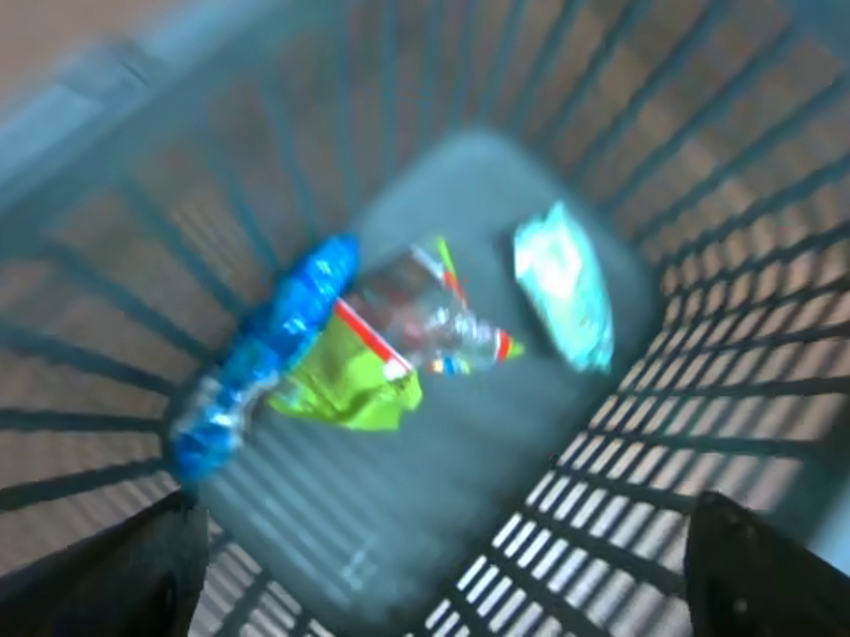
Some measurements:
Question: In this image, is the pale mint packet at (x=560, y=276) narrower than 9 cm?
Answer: yes

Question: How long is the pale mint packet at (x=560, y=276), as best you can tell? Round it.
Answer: 12 cm

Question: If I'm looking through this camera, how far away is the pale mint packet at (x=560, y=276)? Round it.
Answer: 42 cm

